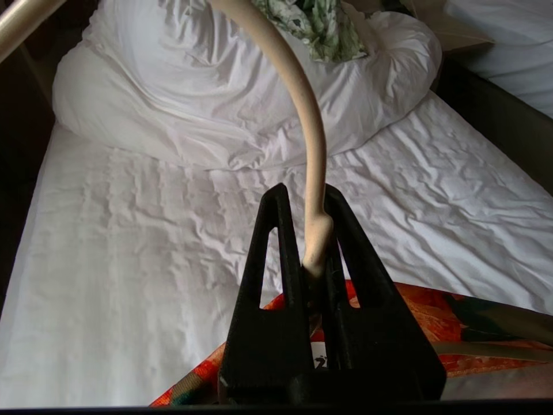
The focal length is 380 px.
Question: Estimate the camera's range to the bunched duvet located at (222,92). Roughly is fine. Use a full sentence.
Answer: Looking through the camera, the bunched duvet located at (222,92) is about 86 cm away.

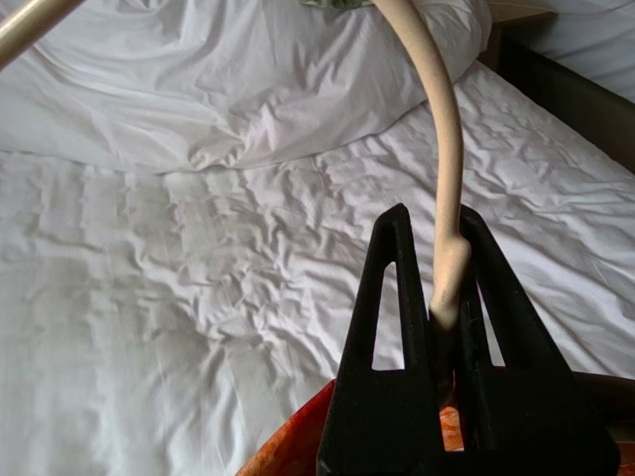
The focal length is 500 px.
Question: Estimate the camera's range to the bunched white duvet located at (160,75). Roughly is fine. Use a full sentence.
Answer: Looking through the camera, the bunched white duvet located at (160,75) is about 81 cm away.

